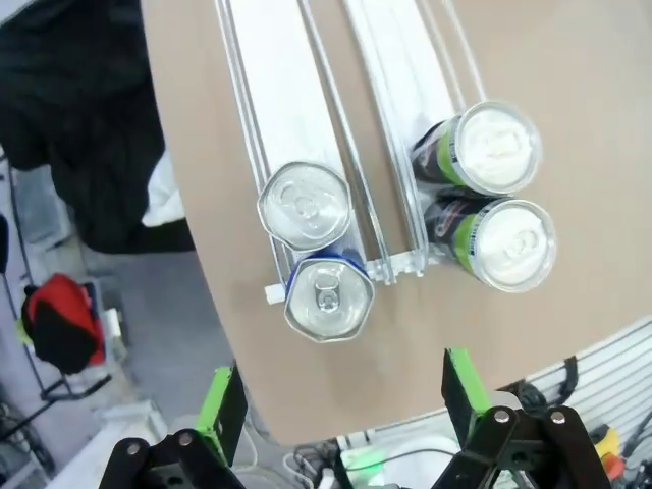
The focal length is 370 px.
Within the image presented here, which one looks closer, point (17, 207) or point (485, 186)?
point (485, 186)

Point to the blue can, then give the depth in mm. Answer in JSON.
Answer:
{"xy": [328, 297], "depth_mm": 207}

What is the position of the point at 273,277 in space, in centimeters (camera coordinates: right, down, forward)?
(-5.1, 2.6, 35.2)

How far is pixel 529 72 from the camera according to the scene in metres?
0.318

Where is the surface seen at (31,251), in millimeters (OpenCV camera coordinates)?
(-1319, 3, 1277)

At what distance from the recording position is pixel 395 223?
1.122 ft

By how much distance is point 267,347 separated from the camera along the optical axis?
36.2 centimetres

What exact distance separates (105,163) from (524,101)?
847 mm

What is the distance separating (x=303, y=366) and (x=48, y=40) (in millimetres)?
776

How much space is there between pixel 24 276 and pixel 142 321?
629 millimetres

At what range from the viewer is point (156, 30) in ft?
1.062

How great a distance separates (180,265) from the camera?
1.279 m

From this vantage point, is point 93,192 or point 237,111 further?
point 93,192

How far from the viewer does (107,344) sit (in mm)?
1185

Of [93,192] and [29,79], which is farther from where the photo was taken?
[93,192]

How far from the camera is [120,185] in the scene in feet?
2.540

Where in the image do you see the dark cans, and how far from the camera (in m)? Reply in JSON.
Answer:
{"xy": [512, 242], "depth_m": 0.196}

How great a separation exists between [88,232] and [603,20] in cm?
112.3

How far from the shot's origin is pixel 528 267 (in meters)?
0.197
